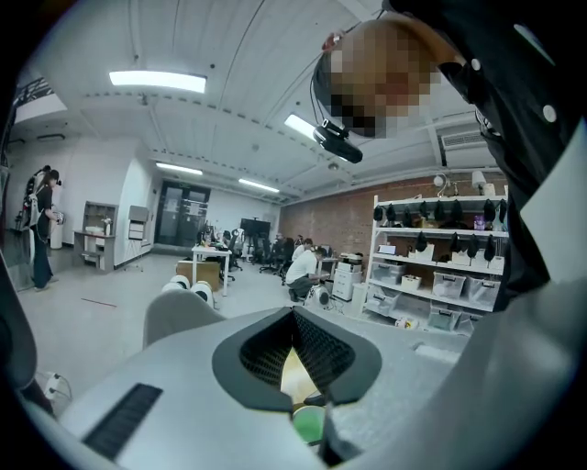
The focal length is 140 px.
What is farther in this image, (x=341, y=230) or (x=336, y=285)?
(x=341, y=230)

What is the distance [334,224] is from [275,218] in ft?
9.391

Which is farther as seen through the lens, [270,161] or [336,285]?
[270,161]

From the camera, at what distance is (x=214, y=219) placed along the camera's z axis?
184.20 inches

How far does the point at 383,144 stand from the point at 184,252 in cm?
635.6

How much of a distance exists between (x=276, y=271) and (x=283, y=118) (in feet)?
12.599

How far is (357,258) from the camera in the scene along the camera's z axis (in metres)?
2.606

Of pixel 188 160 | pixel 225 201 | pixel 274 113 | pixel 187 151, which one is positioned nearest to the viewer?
pixel 274 113

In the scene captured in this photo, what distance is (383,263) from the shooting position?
1.906m

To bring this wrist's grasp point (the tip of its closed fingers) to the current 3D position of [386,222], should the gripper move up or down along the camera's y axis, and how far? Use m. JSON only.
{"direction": "up", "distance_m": 0.322}

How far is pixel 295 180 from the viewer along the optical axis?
4.145 m

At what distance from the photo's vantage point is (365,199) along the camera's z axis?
3.005 metres

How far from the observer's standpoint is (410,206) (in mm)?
1729

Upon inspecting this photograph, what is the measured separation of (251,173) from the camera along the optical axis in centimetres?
397.9

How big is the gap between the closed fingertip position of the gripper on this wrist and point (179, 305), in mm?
674

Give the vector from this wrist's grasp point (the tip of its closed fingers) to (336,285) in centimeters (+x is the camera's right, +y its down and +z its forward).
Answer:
(92.2, 97.7, 265.3)

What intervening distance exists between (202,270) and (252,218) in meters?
3.568

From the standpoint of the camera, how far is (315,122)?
5.832 ft

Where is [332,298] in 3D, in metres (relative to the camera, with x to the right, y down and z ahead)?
(0.828, 1.265, 2.646)

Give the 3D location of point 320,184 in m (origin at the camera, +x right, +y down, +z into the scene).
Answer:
(0.905, -1.666, 4.201)

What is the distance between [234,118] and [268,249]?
10.865 ft

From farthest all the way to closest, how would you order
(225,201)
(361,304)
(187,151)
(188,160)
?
(225,201) > (188,160) > (187,151) > (361,304)

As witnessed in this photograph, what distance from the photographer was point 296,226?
16.962ft

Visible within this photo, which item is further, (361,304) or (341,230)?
(341,230)

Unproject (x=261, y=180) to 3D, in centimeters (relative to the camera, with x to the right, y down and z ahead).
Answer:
(-96.0, -180.9, 416.2)

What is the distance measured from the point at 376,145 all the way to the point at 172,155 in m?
4.825

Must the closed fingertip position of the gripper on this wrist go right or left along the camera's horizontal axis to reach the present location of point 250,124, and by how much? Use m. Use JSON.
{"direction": "left", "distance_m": 0.689}
